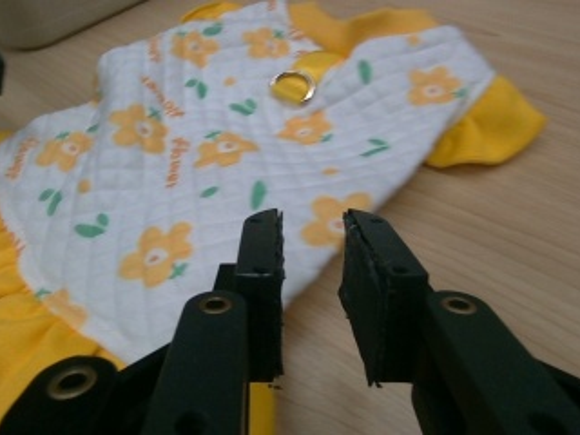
Prompt: Checking: how far is the wooden desk at (564, 225) from my camera right now? (Unit: meters)
Response: 0.168 metres

Prompt: Checking: how far is the small dress at (194, 171) from my camera right now? (Unit: meters)
Response: 0.181 metres

Prompt: Checking: how far is the yellow sleeve at (490, 127) from my camera right now? (Unit: meters)
Response: 0.195 metres

